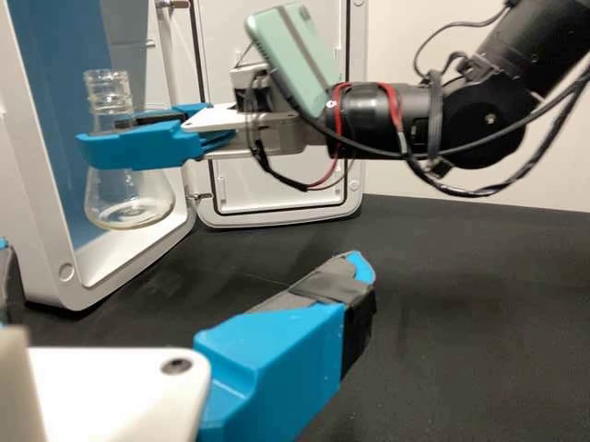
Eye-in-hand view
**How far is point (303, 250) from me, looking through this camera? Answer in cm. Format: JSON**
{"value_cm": 58.4}

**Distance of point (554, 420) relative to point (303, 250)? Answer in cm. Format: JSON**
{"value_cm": 34.4}

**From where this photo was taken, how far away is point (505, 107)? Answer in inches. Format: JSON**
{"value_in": 12.6}

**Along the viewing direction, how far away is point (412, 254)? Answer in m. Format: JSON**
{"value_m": 0.561}

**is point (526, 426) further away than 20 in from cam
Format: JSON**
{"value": false}

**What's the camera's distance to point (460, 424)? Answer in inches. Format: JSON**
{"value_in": 12.1}

